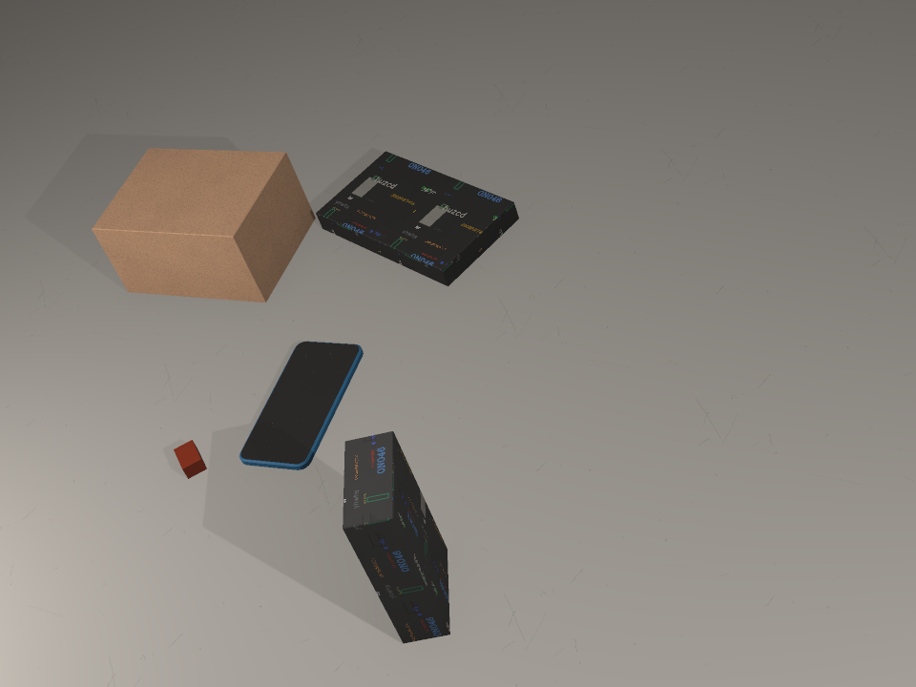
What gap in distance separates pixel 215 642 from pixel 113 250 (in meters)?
0.503

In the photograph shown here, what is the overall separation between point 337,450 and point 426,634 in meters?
0.244

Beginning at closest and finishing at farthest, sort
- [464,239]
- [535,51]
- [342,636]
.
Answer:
[342,636]
[464,239]
[535,51]

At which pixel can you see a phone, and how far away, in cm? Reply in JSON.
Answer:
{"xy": [301, 405], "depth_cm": 151.4}

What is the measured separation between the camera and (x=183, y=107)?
195.2cm

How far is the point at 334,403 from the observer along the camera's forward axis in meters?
1.505

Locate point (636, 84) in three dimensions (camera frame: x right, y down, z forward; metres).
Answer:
(0.196, -0.283, 1.734)

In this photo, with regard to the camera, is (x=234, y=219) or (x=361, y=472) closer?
(x=361, y=472)

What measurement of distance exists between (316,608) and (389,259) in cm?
43.0

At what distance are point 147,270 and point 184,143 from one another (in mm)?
270

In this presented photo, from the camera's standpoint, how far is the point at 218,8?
2.096m

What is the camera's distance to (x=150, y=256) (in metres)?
1.658

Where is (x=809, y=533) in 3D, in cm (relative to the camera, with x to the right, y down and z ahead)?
(28.0, 15.2, 126.5)

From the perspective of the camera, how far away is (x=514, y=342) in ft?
4.945

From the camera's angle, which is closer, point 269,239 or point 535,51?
point 269,239

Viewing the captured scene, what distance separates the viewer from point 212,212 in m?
1.621

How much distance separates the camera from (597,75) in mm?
1764

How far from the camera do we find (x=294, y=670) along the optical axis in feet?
4.298
